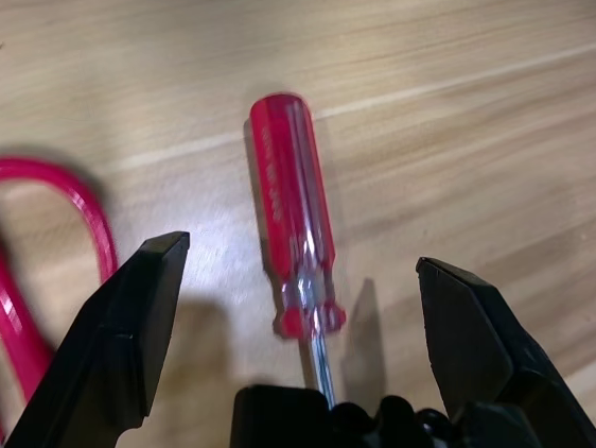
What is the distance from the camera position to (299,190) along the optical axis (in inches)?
5.27

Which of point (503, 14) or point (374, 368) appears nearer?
point (374, 368)

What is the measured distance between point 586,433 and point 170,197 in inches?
5.01

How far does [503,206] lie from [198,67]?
133mm

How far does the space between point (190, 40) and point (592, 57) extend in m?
0.185

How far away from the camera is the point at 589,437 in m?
0.066

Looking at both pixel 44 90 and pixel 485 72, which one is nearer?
pixel 44 90

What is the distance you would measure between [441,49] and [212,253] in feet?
0.434

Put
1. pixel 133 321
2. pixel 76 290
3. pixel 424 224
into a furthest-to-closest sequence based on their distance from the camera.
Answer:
1. pixel 424 224
2. pixel 76 290
3. pixel 133 321

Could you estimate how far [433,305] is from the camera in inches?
4.54

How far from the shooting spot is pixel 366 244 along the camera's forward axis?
0.515 ft

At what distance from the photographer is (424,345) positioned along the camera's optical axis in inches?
6.04

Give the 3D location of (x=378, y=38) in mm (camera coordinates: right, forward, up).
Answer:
(33, 179, 78)

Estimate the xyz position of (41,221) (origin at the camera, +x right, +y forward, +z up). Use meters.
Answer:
(-0.085, 0.133, 0.001)

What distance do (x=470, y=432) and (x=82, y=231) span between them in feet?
0.414

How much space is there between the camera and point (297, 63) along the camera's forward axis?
168 mm

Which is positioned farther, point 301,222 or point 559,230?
point 559,230

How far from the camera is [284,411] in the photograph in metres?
0.060

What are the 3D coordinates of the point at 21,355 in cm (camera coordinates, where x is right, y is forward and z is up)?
(-8.4, 12.0, -4.0)

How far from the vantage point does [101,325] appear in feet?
0.251

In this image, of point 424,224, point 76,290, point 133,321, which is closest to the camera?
point 133,321

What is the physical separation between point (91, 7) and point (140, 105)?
0.141ft

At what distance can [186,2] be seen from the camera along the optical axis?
0.163m
